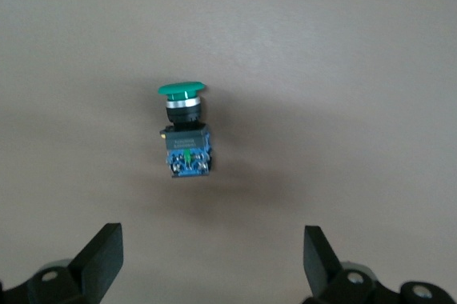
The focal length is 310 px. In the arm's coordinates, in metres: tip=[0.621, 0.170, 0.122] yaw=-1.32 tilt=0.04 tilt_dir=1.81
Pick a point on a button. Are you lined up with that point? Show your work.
Button: at (184, 131)
Where the gripper would land: (229, 169)
Error right in the picture: about -0.034 m
Error up in the picture: about 0.040 m
Picture right, in the arm's axes = (cos(yaw), sin(yaw)) = (cos(-1.32), sin(-1.32)) = (0.248, -0.969)
Picture up, in the arm's axes = (-sin(yaw), cos(yaw)) = (0.969, 0.248)
Move = error right * picture right + error up * picture up = -0.034 * (0.248, -0.969) + 0.040 * (0.969, 0.248) = (0.030, 0.043) m
New position = tip + move = (0.621, 0.170) + (0.030, 0.043) = (0.651, 0.213) m
Length of the move = sqrt(0.030^2 + 0.043^2) = 0.052 m
Lined up (within 0.02 m)? 0.052 >= 0.02, so no
